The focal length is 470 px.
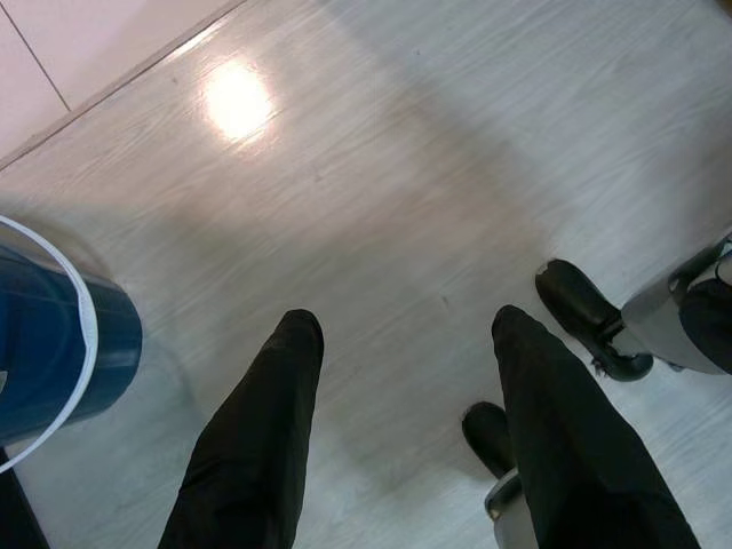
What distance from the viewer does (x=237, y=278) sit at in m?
0.654

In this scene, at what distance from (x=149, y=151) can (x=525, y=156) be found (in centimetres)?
55.3

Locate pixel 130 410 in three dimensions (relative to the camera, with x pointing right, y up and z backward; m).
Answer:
(-0.326, -0.186, -0.637)

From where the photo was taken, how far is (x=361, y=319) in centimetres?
63.0

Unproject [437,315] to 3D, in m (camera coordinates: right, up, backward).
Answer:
(0.093, -0.053, -0.619)

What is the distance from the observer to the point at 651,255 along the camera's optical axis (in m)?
0.606

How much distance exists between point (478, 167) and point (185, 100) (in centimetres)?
45.3

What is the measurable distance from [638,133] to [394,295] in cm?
40.2

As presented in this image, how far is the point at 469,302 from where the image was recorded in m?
0.616

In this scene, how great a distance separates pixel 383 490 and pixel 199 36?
72.8 cm

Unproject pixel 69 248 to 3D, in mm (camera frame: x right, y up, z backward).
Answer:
(-438, 39, -677)

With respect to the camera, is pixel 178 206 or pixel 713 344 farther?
pixel 178 206

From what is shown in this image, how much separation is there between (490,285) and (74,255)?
595 millimetres

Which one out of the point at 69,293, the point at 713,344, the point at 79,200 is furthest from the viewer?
the point at 79,200

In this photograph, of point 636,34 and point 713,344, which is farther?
point 636,34

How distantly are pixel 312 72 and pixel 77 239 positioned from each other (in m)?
0.429

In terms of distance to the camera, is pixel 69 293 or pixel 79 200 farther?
pixel 79 200

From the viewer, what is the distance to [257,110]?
0.691 metres

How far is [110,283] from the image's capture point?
0.654 m

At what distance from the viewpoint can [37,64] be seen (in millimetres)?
733

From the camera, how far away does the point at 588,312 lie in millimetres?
580

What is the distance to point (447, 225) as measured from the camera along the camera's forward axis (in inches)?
25.05

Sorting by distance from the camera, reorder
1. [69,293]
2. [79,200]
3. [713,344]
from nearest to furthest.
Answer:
[713,344]
[69,293]
[79,200]
